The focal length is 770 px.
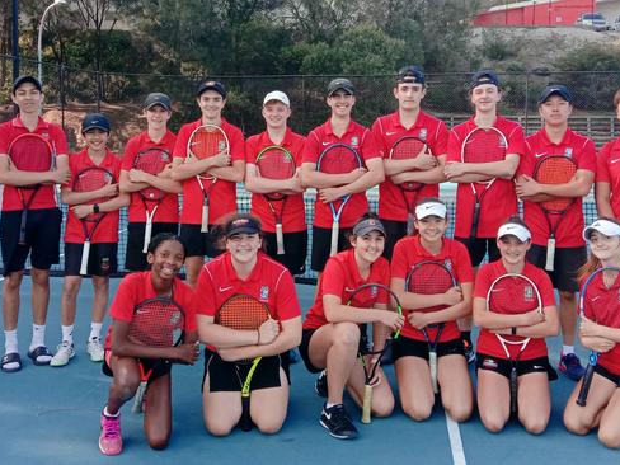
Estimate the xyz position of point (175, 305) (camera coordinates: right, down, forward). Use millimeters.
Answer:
(-710, 387, 4113)

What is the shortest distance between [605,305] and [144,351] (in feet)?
8.11

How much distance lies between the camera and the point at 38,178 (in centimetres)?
513

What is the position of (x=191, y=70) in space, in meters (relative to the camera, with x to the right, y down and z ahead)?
(-4.39, -6.00, 28.71)

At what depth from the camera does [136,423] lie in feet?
14.3

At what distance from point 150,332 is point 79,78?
76.7 feet

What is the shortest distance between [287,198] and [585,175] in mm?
1974

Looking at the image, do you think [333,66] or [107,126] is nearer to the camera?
[107,126]

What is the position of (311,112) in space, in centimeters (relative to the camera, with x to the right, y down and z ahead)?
(5, -278, 1791)

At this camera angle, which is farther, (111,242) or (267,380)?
(111,242)

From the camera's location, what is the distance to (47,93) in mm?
25533

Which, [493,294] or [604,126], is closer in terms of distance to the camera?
[493,294]

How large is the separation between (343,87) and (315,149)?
1.49 ft

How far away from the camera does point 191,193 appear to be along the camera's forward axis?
17.9ft

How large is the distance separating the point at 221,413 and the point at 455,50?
29903 millimetres

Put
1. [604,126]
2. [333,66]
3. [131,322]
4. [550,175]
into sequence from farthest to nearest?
[333,66], [604,126], [550,175], [131,322]

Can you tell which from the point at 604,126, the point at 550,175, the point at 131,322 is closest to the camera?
the point at 131,322

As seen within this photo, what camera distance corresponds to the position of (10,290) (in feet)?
17.4

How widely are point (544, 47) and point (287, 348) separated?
3801 centimetres

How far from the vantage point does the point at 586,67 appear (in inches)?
1254

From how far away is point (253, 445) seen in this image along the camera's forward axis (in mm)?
4063

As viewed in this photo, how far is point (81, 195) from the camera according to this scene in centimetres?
539

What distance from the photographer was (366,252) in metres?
4.37
